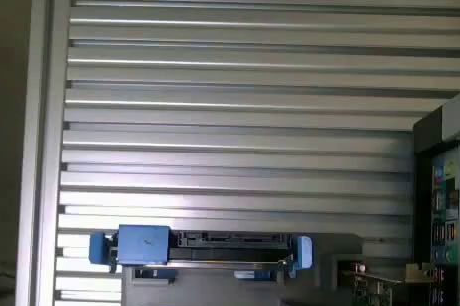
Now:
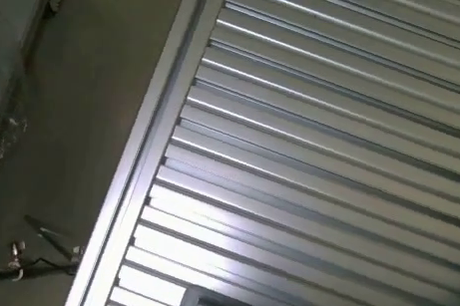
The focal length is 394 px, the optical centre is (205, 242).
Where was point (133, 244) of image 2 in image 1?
[61, 213]
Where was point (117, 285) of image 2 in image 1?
[59, 256]
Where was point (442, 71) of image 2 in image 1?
out of view
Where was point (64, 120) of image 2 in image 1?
[7, 159]
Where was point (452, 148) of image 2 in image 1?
[328, 24]
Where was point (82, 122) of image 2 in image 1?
hidden
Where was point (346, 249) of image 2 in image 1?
[262, 150]
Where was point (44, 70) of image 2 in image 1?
out of view
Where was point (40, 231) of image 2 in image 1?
hidden
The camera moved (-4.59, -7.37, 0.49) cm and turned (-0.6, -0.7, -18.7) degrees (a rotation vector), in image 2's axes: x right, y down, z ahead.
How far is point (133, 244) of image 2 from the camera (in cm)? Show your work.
Same point in image 1: (61, 213)
Lens distortion: small
Without the rotation = (61, 213) rotated by (0.6, 0.7, 18.7) degrees = (84, 165)
Disparity in y = 165 - 244 = -79 px
Pixels from centre = 165 - 242 = -77 px
Depth = (focal length * move down - pixels from centre * move ahead) / disparity = (394 * (-7.37) - (-77) * 0.49) / (-79) = (-2903.78 - (-37.73)) / (-79) = -2866.05 / (-79) = 36.3 cm
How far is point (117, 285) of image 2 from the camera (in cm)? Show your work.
Same point in image 1: (59, 256)
Lens distortion: small
Without the rotation = (59, 256) rotated by (0.6, 0.7, 18.7) degrees = (68, 205)
Disparity in y = 205 - 285 = -80 px
Pixels from centre = 205 - 242 = -37 px
Depth = (focal length * move down - pixels from centre * move ahead) / disparity = (394 * (-7.37) - (-37) * 0.49) / (-80) = (-2903.78 - (-18.13)) / (-80) = -2885.65 / (-80) = 36.1 cm
